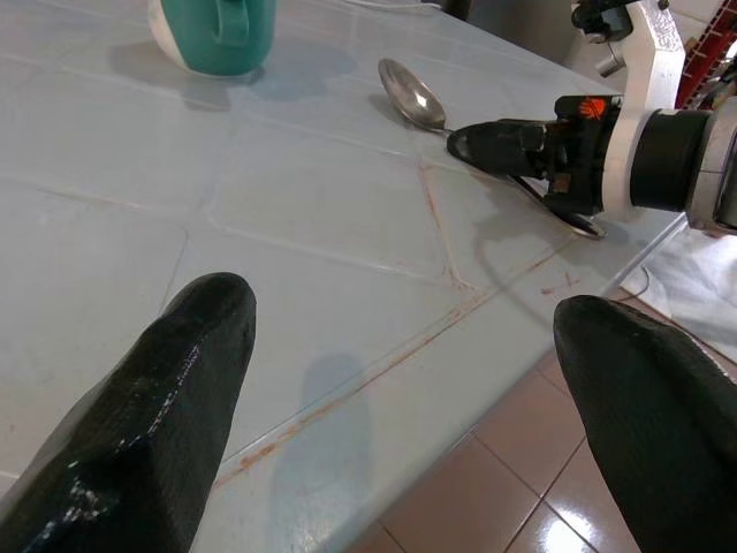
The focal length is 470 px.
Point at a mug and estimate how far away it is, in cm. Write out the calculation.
Pixel: (215, 31)
Edge pixels: (154, 38), (272, 38)
Apparent span = 272 - 154 = 118 px
Physical span ≈ 7.1 cm
Depth = focal length × physical span / apparent span = 470 × 7.1 / 118 = 28.3 cm
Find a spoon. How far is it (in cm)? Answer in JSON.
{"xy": [411, 96], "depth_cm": 31.1}
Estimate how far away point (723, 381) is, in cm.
6.4
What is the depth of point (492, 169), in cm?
28.1
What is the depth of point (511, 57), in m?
0.54
